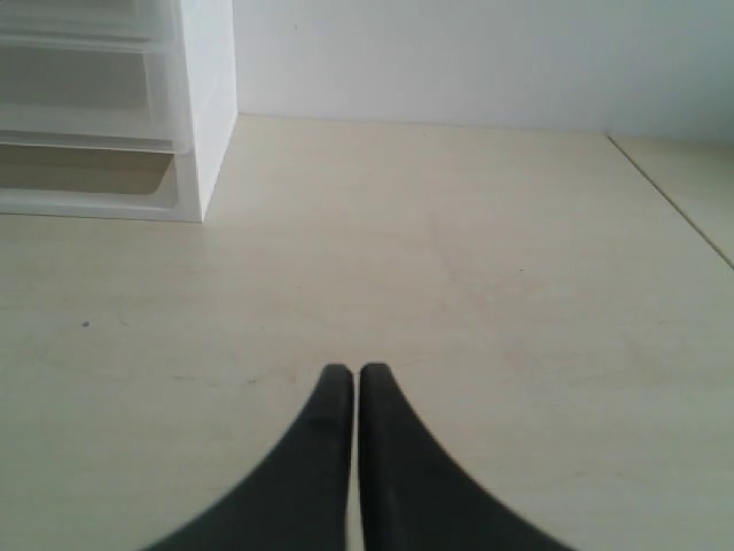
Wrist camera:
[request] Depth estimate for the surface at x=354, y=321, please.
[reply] roughly 37.4 centimetres
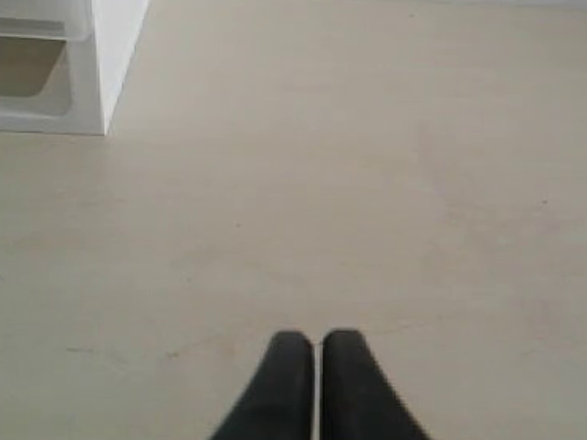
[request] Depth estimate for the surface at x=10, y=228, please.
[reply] roughly 38.7 centimetres
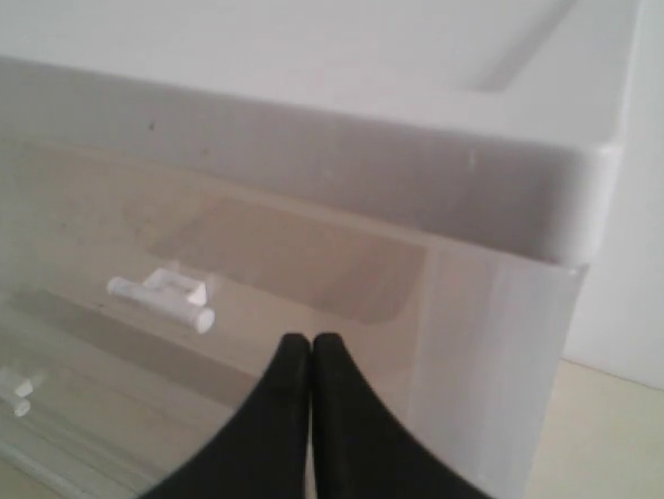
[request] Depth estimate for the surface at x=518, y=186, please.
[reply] roughly 8.6 centimetres
